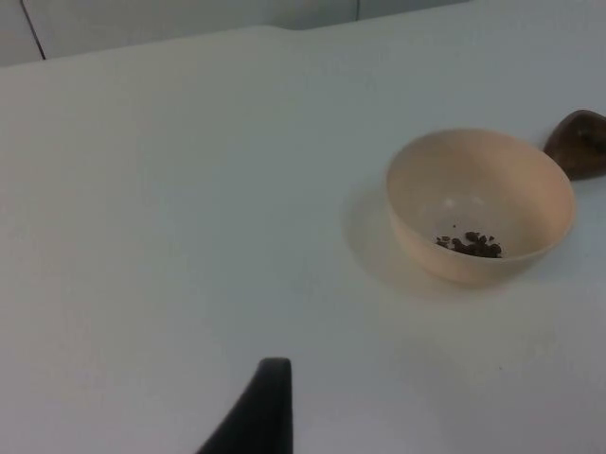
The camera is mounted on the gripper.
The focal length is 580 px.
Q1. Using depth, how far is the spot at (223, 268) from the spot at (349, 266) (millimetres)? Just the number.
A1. 107

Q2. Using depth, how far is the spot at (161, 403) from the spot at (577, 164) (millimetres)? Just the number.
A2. 430

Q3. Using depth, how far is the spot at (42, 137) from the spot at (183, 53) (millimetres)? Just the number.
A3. 201

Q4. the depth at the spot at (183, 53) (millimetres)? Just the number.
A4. 707

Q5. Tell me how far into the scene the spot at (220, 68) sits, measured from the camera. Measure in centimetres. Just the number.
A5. 68.6

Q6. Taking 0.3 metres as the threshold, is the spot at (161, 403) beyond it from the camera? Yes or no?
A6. Yes

